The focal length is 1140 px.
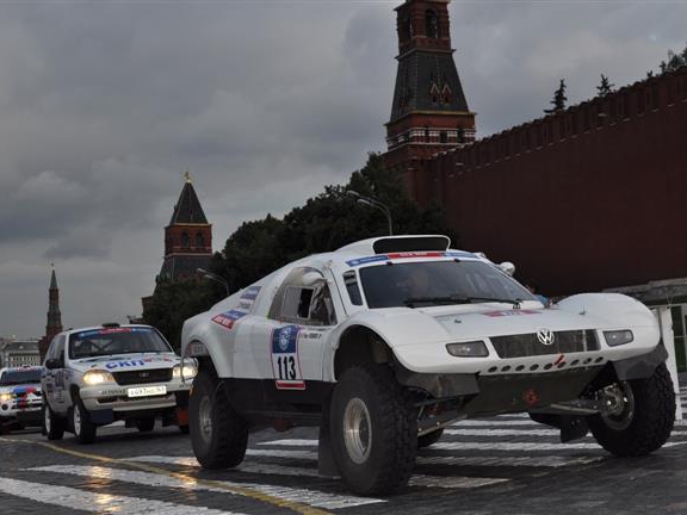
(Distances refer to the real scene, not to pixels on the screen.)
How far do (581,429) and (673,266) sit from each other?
45860 millimetres

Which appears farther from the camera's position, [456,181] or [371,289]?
[456,181]

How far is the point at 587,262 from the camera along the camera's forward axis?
58274mm

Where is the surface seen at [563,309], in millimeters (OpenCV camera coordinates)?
(1620, 382, 8386)

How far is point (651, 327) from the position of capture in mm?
8001

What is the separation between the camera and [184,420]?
15.6 m

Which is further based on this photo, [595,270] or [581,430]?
[595,270]

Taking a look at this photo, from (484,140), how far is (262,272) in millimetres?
16552

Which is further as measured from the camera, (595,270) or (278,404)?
(595,270)

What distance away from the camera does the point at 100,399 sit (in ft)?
52.2

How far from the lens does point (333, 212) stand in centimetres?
6494

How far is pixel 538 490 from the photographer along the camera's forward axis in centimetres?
706

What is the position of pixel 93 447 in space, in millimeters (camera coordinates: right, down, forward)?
(-3327, 2533, 15182)

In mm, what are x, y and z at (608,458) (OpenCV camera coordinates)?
(1958, 1483, 8400)

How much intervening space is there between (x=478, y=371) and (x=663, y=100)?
159 ft

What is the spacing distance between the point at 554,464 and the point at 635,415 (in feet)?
2.31

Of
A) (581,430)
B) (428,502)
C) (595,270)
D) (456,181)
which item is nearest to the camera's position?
(428,502)

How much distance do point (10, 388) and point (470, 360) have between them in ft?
62.8

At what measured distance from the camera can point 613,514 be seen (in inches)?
235

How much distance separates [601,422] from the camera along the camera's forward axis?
838 cm

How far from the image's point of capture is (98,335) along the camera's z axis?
17.5 meters

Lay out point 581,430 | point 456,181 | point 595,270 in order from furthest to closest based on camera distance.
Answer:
point 456,181 > point 595,270 > point 581,430

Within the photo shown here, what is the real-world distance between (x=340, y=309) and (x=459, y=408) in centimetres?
130
